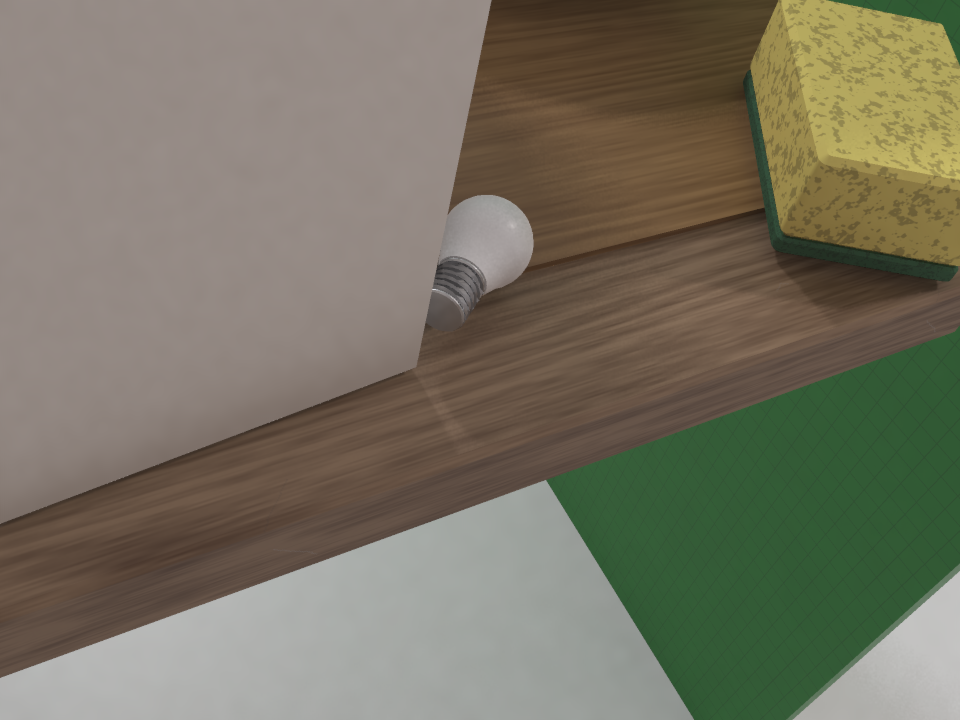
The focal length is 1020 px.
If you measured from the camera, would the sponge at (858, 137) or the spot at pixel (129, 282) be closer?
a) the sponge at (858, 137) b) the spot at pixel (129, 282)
b)
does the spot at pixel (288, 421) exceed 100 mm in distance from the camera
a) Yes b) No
a)
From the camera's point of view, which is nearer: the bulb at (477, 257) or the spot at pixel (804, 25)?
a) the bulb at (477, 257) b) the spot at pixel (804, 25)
a)
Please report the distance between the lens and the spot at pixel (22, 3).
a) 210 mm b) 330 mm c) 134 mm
c)
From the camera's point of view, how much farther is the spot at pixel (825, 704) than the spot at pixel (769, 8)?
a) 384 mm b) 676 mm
b)
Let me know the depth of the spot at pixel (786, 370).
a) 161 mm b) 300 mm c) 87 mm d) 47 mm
b)
